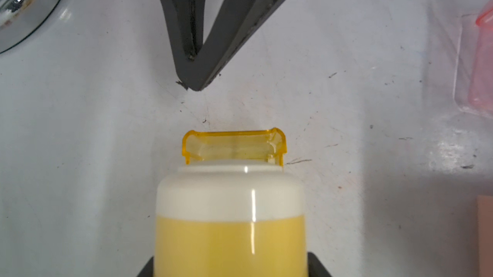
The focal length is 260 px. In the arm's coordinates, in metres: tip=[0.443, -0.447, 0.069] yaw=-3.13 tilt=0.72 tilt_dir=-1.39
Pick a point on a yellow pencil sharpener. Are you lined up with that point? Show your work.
Yellow pencil sharpener: at (229, 214)
Where the gripper would land, going straight down: (217, 263)
Gap right in the image ≈ 0.008 m
Gap up in the image ≈ 0.020 m
Image right, in the arm's axes = (cos(yaw), sin(yaw)) = (cos(-3.13), sin(-3.13)) = (-1.000, -0.012)
Image up, in the arm's axes = (-sin(yaw), cos(yaw)) = (0.012, -1.000)
Move = gap right × image right + gap up × image up = 0.008 × (-1.000, -0.012) + 0.020 × (0.012, -1.000) = (-0.008, -0.020) m
Target = tip + move = (0.443, -0.447) + (-0.008, -0.020) = (0.435, -0.467) m
Distance to move = √((-0.008)² + (-0.020)²) = 0.022 m
Lined up (within 0.02 m)? 0.022 ≥ 0.02, so no
